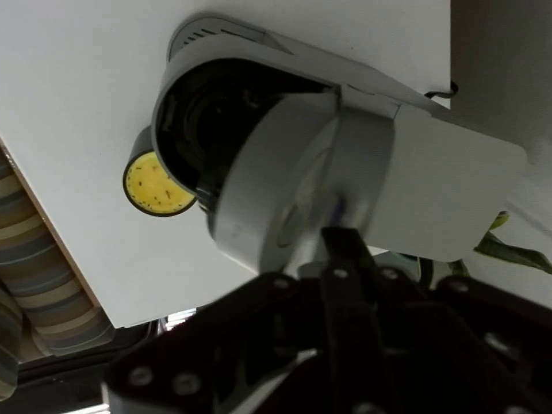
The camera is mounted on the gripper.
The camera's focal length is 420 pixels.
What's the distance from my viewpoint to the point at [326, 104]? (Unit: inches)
8.6 in
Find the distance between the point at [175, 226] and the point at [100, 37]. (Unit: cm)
27.7 cm
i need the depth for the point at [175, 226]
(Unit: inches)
25.2 in
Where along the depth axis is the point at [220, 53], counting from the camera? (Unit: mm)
274 mm
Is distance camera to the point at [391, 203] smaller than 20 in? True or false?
true
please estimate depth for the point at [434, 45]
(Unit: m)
0.579 m
